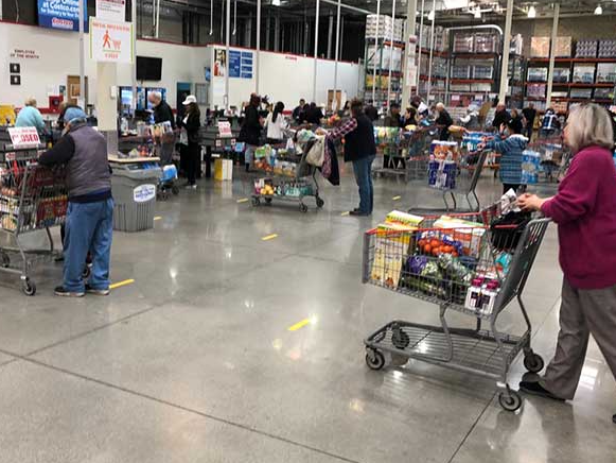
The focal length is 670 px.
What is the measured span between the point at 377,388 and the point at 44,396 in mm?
1951

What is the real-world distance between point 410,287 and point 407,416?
83 centimetres

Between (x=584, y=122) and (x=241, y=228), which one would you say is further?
(x=241, y=228)

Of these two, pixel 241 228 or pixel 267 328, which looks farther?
pixel 241 228

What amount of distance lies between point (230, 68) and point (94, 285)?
1507cm

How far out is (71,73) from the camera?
1724 centimetres

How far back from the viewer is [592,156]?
12.1 feet

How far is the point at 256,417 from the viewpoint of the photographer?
3.67m

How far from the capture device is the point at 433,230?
423 centimetres

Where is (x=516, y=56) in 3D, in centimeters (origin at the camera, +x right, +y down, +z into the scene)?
(825, -691, 2688)

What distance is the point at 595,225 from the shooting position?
3.72 metres

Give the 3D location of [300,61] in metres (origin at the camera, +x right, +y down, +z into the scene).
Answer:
(-0.26, -6.00, 23.56)

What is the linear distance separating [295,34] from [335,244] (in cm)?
2691

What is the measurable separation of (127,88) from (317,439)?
16.3 m

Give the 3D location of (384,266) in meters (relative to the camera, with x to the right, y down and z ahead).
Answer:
(0.48, 0.22, 4.34)

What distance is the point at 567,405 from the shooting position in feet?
13.4

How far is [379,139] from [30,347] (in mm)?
10752

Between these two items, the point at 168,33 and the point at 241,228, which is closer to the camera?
the point at 241,228

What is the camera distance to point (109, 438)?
3.35 m

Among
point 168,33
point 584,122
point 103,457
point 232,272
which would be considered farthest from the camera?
point 168,33

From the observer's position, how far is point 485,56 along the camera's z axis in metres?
26.2

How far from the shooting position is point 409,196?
40.8 feet

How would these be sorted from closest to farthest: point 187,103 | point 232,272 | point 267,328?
point 267,328
point 232,272
point 187,103
